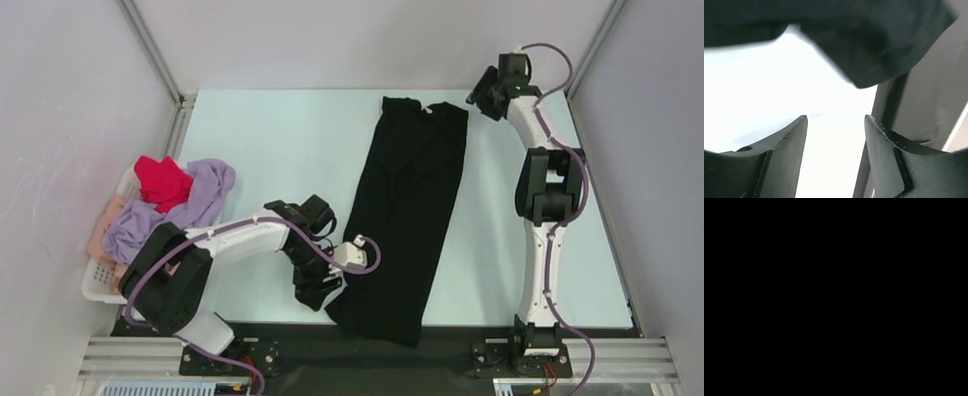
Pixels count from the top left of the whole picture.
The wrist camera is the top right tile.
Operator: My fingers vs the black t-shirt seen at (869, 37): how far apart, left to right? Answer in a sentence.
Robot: The left-right offset of the black t-shirt seen at (869, 37) with respect to the end effector is 2.8 cm to the right.
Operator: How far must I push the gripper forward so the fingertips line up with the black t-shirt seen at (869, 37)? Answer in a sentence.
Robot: Along where the gripper points, the separation between its tips and the black t-shirt seen at (869, 37) is 4.6 cm.
